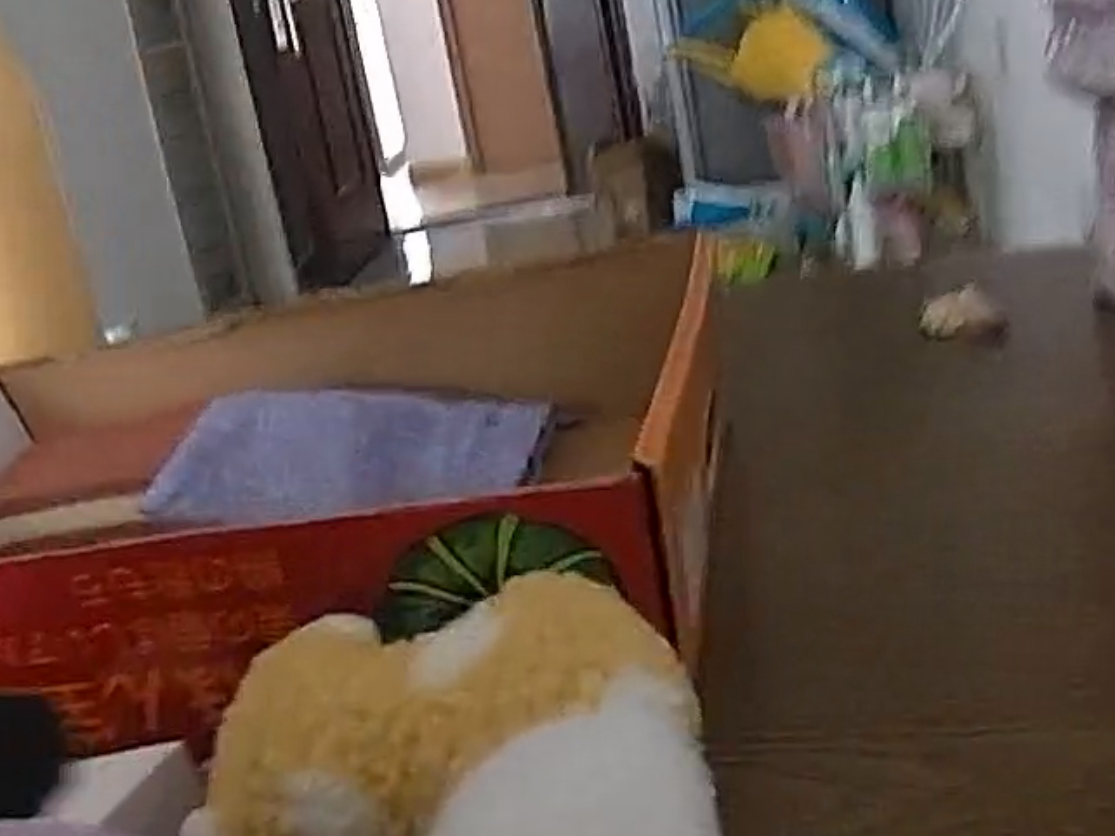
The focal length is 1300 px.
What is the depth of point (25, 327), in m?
0.54
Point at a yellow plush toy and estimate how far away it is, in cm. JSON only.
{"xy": [349, 734], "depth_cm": 25.1}
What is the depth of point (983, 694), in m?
0.31
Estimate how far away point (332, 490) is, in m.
0.44
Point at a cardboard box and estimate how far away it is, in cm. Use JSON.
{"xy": [136, 633], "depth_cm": 30.7}
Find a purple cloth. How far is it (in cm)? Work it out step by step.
Position in the image: (329, 452)
Opposite edges: (169, 459), (542, 449)
Size in pixels = sqrt((542 - 169)^2 + (459 - 449)^2) = 373 px
Real size: about 13.5 cm
Distance = focal length * real size / size in pixels = 1300 * 13.5 / 373 = 47.1 cm
